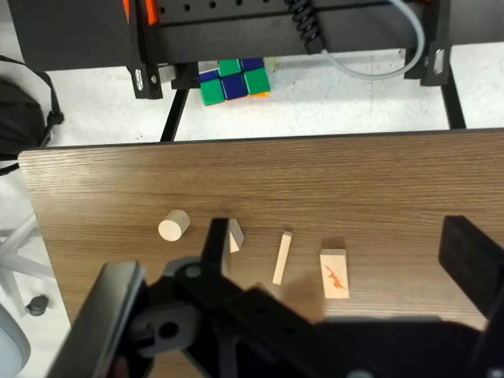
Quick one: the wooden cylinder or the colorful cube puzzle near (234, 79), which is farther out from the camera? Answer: the colorful cube puzzle
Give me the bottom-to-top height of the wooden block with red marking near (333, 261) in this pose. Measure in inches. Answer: 0.9 inches
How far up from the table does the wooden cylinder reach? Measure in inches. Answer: 1.3 inches
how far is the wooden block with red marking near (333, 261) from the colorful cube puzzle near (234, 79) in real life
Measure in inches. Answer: 24.6 inches
